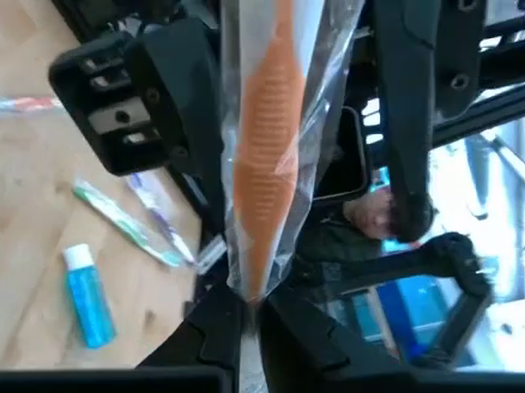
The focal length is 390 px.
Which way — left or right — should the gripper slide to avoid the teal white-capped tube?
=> Right
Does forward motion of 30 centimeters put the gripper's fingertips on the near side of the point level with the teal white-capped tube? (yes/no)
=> No
